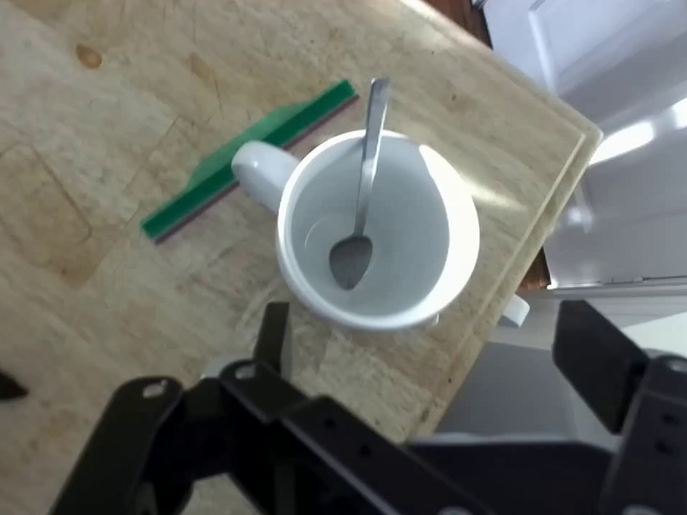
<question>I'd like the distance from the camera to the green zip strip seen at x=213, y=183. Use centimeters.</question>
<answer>33.0 cm.</answer>
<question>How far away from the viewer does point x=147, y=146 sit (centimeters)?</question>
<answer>32.6 cm.</answer>
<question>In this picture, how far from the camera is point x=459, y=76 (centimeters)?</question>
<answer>37.3 cm.</answer>
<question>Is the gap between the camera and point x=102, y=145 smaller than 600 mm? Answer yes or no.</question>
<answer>Yes.</answer>
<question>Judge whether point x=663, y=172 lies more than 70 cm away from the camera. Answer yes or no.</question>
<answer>Yes.</answer>
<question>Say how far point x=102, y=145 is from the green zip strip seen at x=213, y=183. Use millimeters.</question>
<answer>71 mm.</answer>
